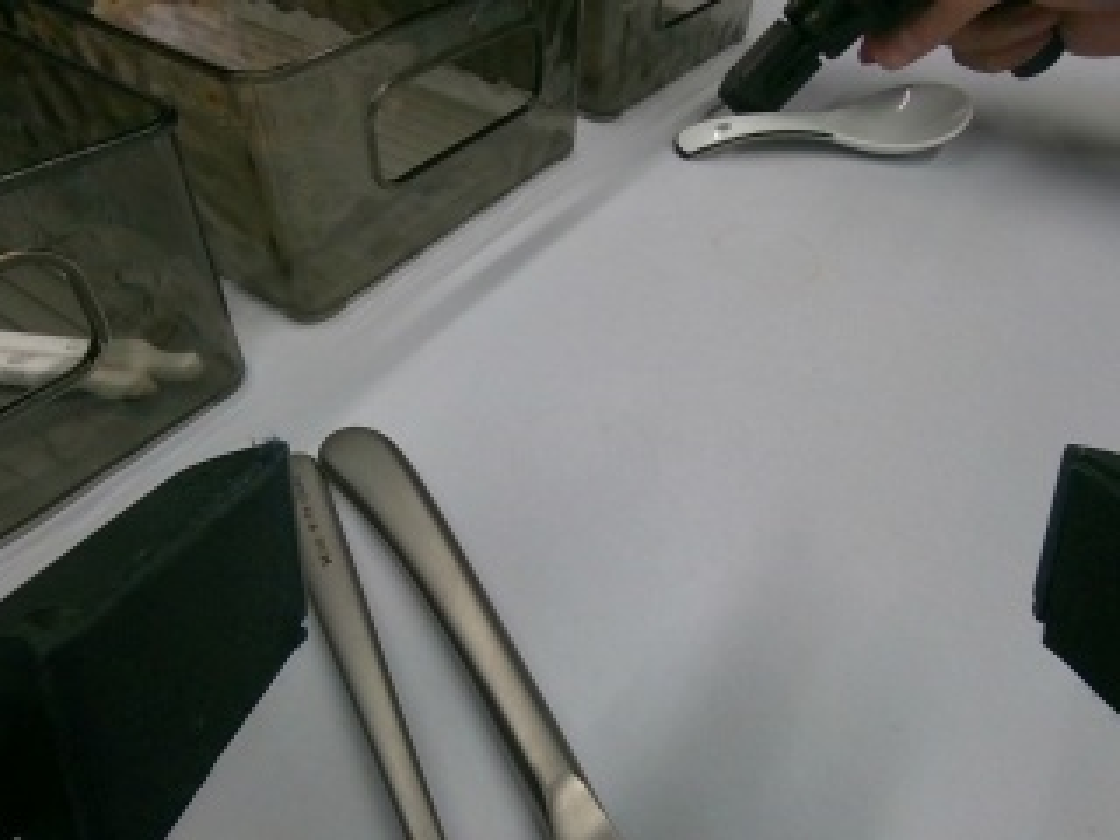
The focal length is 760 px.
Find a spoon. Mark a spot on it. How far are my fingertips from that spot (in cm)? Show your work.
Where the fingertips would meet: pixel (666, 470), depth ~ 11.4 cm
Spoon: pixel (908, 117), depth ~ 34.3 cm
Ahead = object depth - fingertip depth = 34.3 - 11.4 = 22.9 cm
Right of the fingertips ~ 12.9 cm
Down from the fingertips ~ -14.5 cm
Straight-line distance = sqrt(ahead**2 + right**2 + down**2) = sqrt(22.9**2 + 12.9**2 + (-14.5)**2) = 30.0 cm
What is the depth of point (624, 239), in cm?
27.8
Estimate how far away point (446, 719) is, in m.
0.156
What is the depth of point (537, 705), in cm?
15.8
